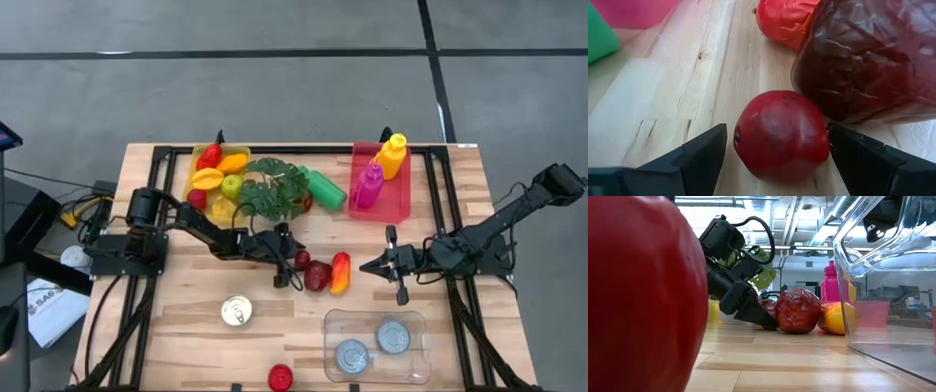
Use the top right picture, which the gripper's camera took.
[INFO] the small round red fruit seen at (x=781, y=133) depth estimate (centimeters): 8
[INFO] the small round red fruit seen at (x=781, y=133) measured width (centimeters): 4
